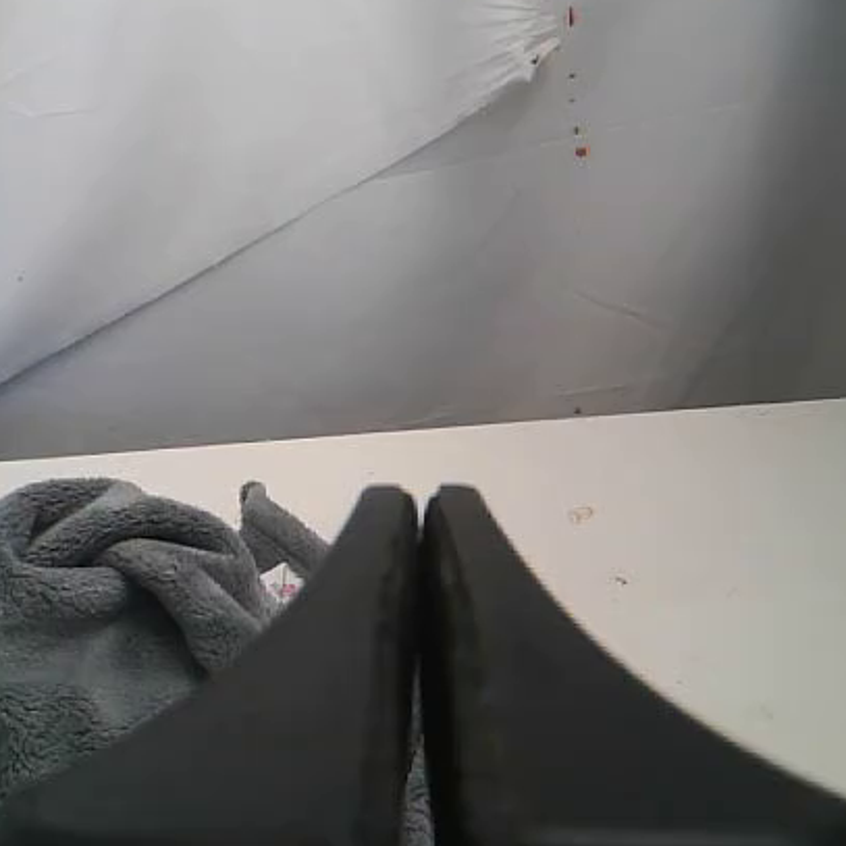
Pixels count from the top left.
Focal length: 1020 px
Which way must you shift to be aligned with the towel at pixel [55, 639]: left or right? Left
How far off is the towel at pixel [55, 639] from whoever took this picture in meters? 0.329 m
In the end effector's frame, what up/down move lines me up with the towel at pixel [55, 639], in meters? 0.135 m down
